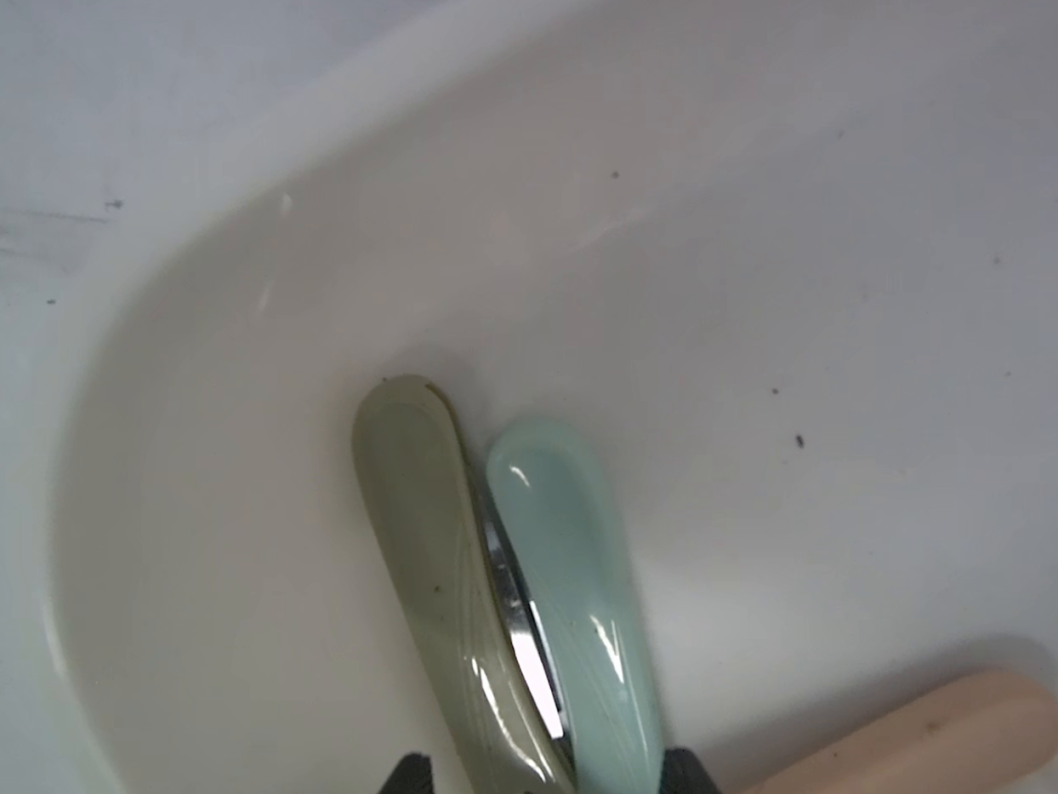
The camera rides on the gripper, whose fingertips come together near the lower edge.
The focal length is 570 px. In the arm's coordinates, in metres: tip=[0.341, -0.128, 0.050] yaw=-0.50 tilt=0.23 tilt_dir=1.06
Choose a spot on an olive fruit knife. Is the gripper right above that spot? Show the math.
Olive fruit knife: pixel (440, 574)
Going straight down, the gripper lands at: (519, 691)
Gap right in the image ≈ -0.015 m
Gap up in the image ≈ 0.024 m
Image right, in the arm's axes = (cos(yaw), sin(yaw)) = (cos(-0.50), sin(-0.50)) = (0.878, -0.479)
Image up, in the arm's axes = (-sin(yaw), cos(yaw)) = (0.479, 0.878)
Move = gap right × image right + gap up × image up = -0.015 × (0.878, -0.479) + 0.024 × (0.479, 0.878) = (-0.002, 0.028) m
Target = tip + move = (0.341, -0.128) + (-0.002, 0.028) = (0.339, -0.100) m
Distance to move = √((-0.002)² + 0.028²) = 0.028 m
Lined up (within 0.02 m)? 0.028 ≥ 0.02, so no
